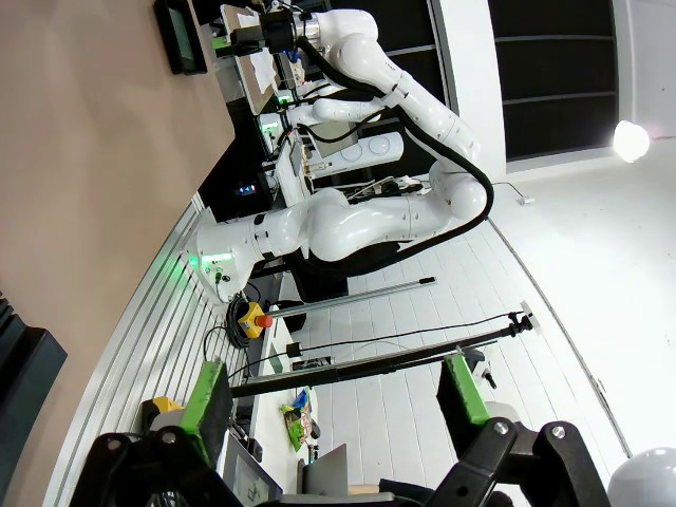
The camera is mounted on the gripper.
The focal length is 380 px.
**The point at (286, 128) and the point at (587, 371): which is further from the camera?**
The point at (587, 371)

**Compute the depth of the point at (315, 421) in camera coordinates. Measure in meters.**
1.35 m

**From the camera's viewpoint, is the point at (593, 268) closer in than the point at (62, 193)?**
Nope

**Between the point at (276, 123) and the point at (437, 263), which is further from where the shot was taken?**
The point at (437, 263)

